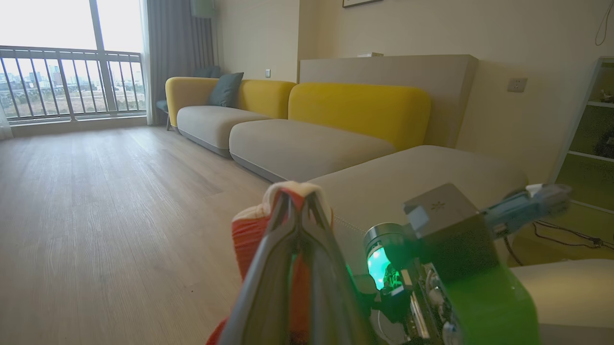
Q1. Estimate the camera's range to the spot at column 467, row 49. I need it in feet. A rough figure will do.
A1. 5

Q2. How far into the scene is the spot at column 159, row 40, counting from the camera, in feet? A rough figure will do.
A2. 10

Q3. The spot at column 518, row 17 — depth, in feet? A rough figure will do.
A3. 5

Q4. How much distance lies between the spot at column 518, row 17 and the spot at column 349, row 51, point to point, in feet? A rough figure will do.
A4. 4

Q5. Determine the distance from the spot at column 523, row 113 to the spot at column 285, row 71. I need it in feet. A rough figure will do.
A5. 7

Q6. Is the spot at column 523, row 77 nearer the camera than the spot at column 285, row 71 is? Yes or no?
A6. Yes.

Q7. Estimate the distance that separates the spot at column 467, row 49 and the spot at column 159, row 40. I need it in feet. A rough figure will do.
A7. 11

